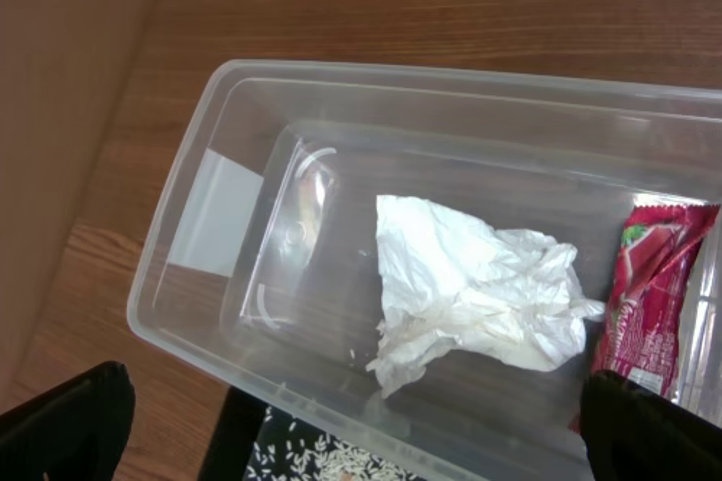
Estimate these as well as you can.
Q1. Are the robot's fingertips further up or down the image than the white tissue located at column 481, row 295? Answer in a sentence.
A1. The robot's fingertips are further down in the image.

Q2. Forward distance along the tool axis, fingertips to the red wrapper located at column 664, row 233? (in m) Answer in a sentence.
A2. To be level with the red wrapper located at column 664, row 233, the gripper must still advance 0.155 metres.

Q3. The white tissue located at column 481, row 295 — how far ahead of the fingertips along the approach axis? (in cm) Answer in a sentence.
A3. The along-axis distance from the fingertips to the white tissue located at column 481, row 295 works out to 15.4 centimetres.

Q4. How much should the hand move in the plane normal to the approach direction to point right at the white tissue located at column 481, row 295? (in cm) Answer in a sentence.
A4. The in-plane displacement from the gripper axis to the white tissue located at column 481, row 295 amounts to 7.1 centimetres to the right and 8.5 centimetres down.

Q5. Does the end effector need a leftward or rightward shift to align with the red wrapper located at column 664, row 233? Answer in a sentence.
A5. In this image, the red wrapper located at column 664, row 233 sits on the gripper's right.

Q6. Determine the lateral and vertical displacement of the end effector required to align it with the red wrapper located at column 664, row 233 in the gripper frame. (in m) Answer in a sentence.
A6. The sideways and vertical offset from the gripper's axis to the red wrapper located at column 664, row 233 is 0.167 metres to the right and 0.044 metres down.

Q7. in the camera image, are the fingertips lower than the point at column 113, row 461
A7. No.

